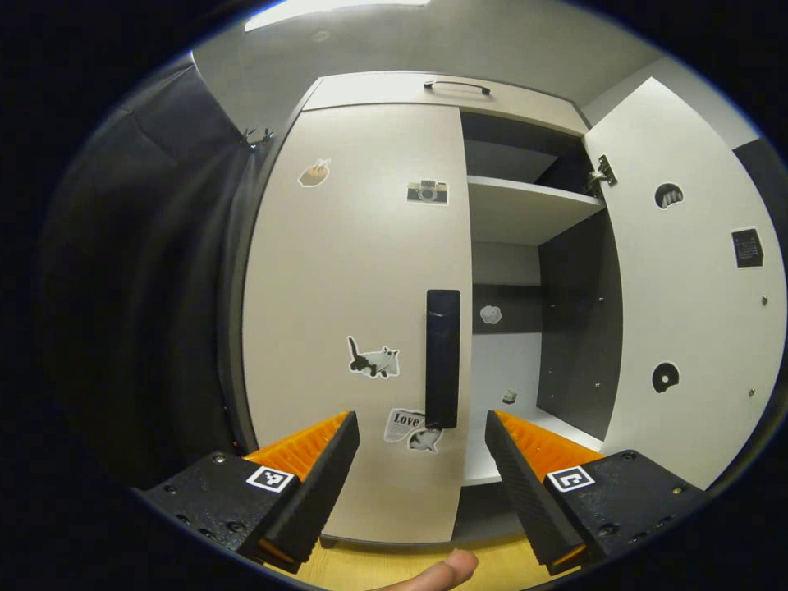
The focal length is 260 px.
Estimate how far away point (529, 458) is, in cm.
8.8
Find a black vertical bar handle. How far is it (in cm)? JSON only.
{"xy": [442, 358], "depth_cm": 22.7}
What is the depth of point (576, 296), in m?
0.432
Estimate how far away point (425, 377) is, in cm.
22.7
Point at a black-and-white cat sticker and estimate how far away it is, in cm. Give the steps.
Position in the image: (373, 359)
Edges: (350, 354), (399, 367)
Size in pixels = √((399 - 350)² + (367 - 354)²) = 51 px
Real size ≈ 5.0 cm
Distance from the camera = focal length · real size / size in pixels = 260 · 5.0 / 51 = 25.5 cm
